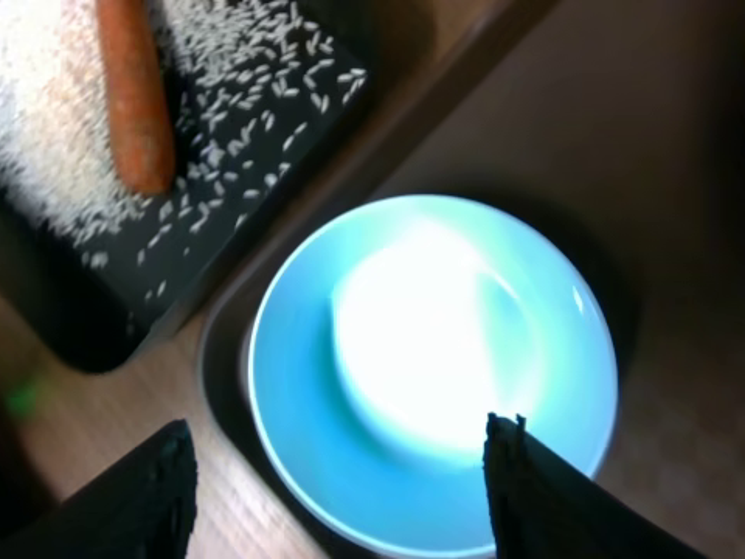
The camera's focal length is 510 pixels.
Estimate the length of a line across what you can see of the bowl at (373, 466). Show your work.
Real size ≈ 12.0 cm
Edge pixels: (284, 483), (570, 264)
Size in the image = √((570 − 284)² + (483 − 264)²) = 360 px
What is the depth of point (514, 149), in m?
0.204
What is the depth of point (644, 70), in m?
0.193
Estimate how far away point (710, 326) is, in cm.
18.7
